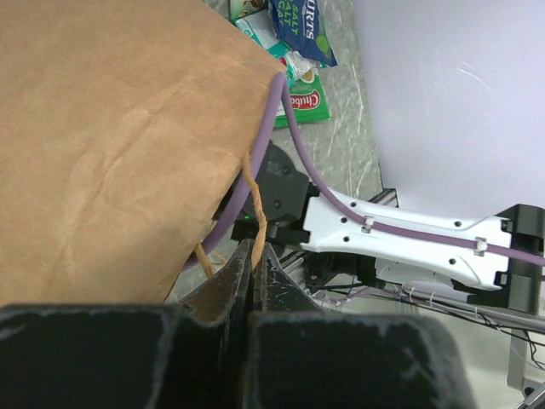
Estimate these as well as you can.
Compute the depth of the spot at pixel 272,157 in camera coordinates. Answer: That's 24.4cm.
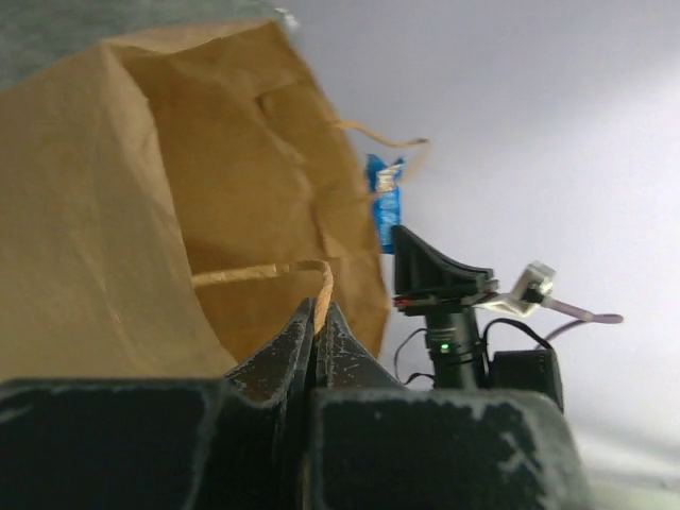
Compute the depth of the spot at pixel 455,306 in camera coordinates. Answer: That's 42.9cm.
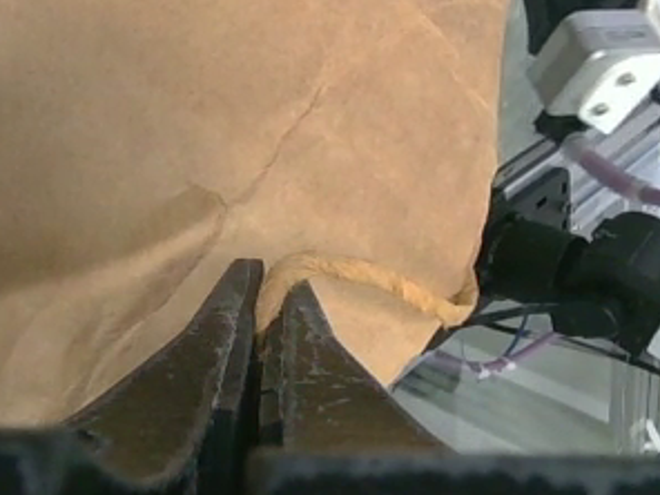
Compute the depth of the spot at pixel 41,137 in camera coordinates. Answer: That's 16.9cm.
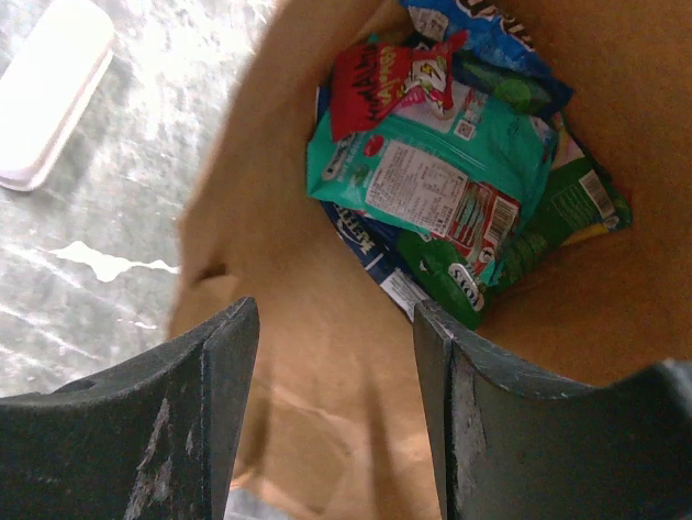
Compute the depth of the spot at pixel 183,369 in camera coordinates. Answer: That's 8.7cm.
